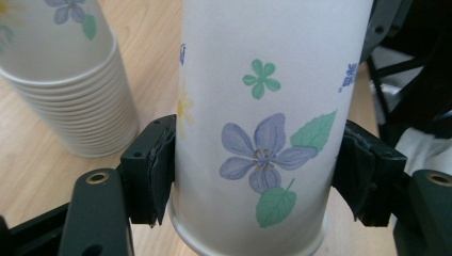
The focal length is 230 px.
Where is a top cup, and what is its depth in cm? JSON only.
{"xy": [57, 37], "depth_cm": 12.1}
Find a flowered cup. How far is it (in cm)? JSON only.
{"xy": [270, 51], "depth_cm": 5.6}
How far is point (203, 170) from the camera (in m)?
0.074
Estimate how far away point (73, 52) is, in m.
0.131
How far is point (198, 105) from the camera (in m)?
0.068
